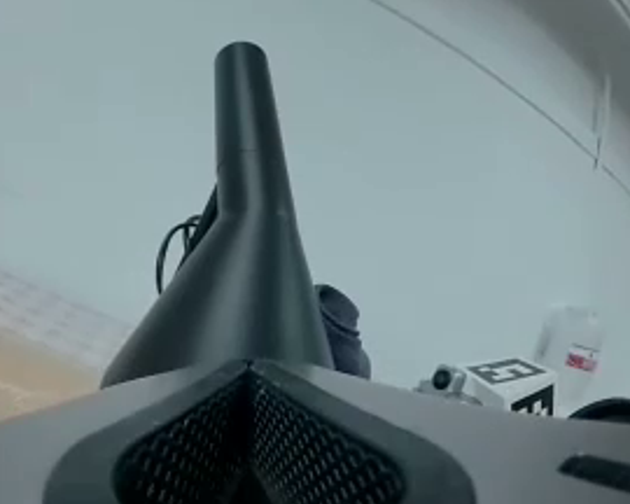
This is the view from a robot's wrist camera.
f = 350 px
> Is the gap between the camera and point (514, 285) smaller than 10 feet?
yes
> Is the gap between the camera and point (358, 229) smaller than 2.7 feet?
no
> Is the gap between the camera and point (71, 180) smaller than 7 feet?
yes
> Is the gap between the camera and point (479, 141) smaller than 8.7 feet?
yes
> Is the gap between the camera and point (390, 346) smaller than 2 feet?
no
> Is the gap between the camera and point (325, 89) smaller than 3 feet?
no
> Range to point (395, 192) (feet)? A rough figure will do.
4
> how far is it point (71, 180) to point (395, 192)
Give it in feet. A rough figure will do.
4
